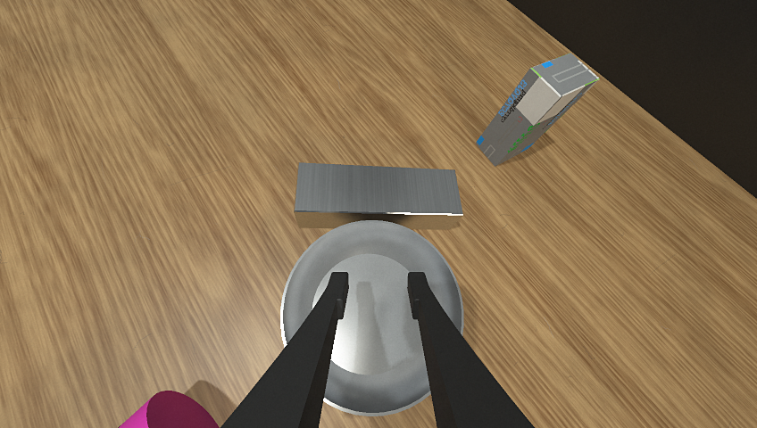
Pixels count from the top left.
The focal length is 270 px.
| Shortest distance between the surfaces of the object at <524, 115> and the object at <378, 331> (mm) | 128 mm |
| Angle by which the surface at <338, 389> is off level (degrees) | 63 deg |
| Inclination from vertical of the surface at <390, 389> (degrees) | 32 deg |
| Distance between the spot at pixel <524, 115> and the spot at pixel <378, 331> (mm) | 201 mm |
